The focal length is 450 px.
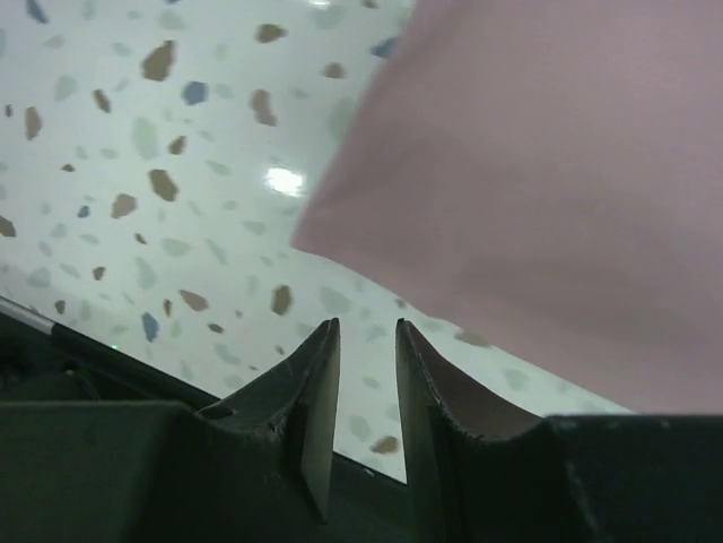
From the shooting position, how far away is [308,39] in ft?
0.71

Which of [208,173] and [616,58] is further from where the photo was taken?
[208,173]

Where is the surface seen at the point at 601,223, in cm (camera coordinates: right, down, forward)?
(11.1, -2.6, 21.2)

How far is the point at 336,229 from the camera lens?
245 millimetres

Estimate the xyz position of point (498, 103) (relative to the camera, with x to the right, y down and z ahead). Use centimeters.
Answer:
(6.0, -8.2, 20.6)

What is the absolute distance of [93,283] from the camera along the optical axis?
29.9 centimetres

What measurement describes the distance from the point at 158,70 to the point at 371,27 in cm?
12.0

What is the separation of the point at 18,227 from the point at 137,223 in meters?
0.10

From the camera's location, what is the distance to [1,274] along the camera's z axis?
0.32m

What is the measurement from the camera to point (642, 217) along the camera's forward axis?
0.21 m

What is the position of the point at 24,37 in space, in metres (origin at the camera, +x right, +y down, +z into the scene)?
(-0.199, -0.138, 0.253)

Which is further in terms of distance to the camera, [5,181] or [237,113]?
[5,181]

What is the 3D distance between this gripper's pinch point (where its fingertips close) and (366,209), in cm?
10.4

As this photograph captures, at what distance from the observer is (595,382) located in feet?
0.78

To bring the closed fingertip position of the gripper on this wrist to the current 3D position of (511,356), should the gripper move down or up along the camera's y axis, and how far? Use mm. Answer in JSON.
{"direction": "down", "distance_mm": 25}

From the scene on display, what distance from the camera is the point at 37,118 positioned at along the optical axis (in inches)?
10.55

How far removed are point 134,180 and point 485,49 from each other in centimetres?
21.0

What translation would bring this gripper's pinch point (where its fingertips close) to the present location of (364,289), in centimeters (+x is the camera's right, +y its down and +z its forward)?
(-0.2, -1.2, 10.3)

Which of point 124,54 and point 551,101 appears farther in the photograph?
point 124,54

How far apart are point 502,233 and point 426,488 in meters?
0.17

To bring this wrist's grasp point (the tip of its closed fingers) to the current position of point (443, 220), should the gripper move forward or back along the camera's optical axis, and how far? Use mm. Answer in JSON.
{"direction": "forward", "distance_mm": 80}

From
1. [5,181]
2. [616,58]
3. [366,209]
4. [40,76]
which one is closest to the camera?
[616,58]

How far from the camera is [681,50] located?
0.18m

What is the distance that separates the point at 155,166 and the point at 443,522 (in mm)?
257

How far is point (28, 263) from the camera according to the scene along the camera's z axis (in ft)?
1.01

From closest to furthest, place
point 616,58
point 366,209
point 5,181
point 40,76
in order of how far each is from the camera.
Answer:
point 616,58 → point 366,209 → point 40,76 → point 5,181

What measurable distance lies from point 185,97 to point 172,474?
25.1cm
